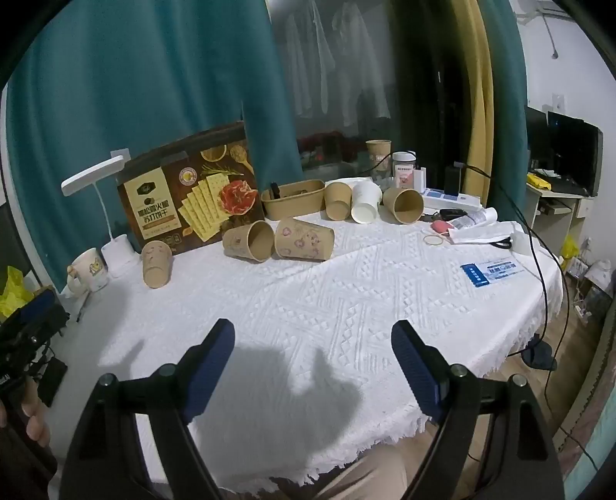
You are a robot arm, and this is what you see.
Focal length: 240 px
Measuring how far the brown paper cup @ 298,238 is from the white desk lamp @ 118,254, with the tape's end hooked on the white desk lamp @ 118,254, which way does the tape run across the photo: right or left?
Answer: right
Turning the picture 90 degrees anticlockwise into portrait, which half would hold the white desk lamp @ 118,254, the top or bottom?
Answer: bottom
